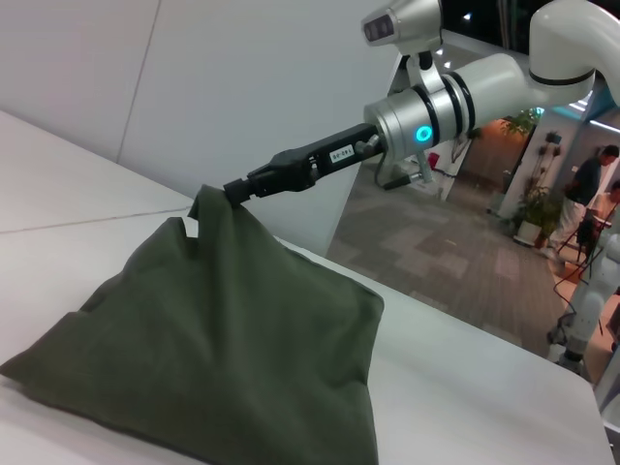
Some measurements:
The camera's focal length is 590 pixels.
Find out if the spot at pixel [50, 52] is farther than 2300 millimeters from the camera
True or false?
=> false
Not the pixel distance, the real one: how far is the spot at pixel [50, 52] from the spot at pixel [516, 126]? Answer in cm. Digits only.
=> 625.4
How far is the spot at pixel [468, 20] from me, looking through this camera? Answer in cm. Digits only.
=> 647.8
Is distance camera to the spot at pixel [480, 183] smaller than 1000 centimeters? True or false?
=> true
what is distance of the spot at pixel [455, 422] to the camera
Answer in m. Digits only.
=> 0.509
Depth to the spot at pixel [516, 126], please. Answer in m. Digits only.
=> 6.540
